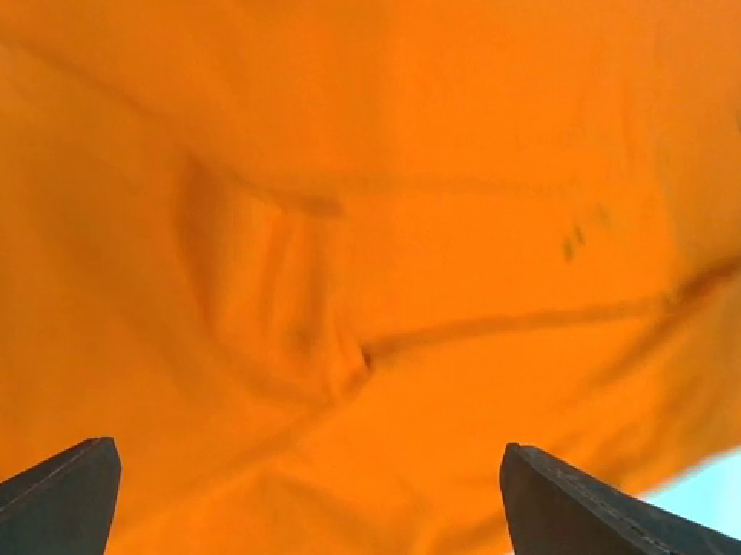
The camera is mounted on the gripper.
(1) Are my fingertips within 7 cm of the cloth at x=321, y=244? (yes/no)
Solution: no
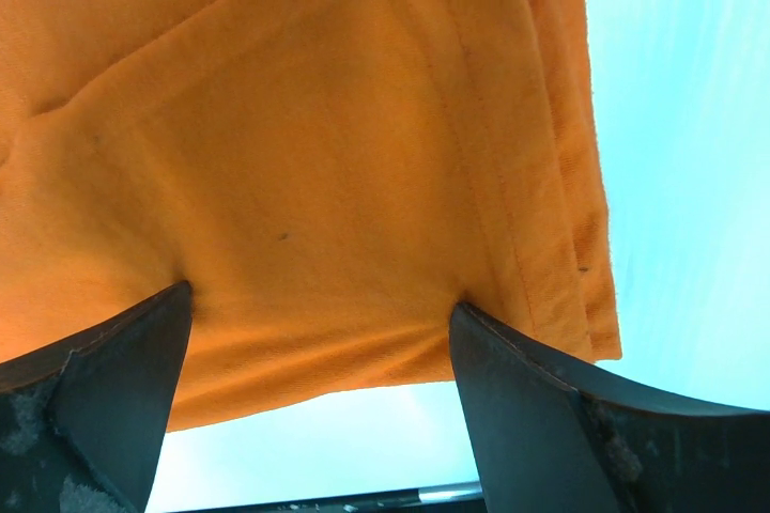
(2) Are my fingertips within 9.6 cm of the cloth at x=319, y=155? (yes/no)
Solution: yes
